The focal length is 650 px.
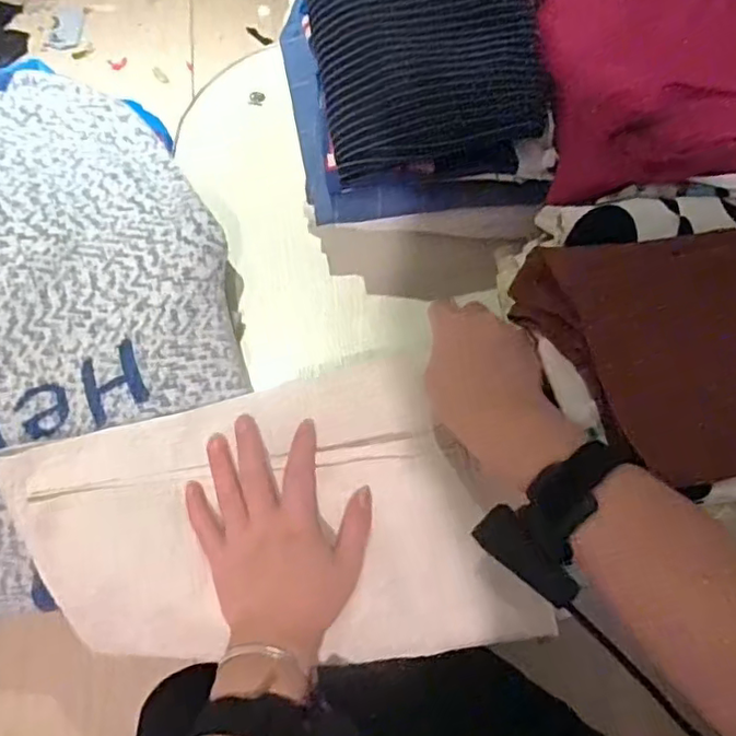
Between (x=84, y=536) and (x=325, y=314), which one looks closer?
(x=84, y=536)

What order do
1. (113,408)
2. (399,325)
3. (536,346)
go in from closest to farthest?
(536,346), (113,408), (399,325)

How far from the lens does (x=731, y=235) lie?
42.9 centimetres

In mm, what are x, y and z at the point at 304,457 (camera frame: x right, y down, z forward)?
(-48, 68, 492)

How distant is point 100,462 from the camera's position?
18.95 inches

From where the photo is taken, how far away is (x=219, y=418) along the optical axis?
1.637 ft

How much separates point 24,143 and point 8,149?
0.015m

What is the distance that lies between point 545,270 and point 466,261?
5.23 inches

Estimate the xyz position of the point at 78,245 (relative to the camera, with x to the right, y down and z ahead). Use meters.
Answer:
(-0.233, -0.098, 0.523)

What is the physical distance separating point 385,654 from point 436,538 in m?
0.091

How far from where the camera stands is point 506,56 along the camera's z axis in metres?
0.461

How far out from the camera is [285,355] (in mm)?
558

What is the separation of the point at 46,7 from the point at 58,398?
1.200 metres

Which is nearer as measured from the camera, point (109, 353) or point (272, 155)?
point (109, 353)

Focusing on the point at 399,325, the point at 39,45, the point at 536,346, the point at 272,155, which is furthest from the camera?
the point at 39,45

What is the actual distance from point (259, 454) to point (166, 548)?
96 millimetres

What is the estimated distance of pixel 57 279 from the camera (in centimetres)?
51.2

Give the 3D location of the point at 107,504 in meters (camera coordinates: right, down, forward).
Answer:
(-0.191, 0.100, 0.479)

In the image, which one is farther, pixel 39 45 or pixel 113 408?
pixel 39 45

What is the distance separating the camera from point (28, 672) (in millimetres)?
988

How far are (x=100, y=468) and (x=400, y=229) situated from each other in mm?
309

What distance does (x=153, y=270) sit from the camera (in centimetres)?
51.8

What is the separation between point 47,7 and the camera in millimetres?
1331
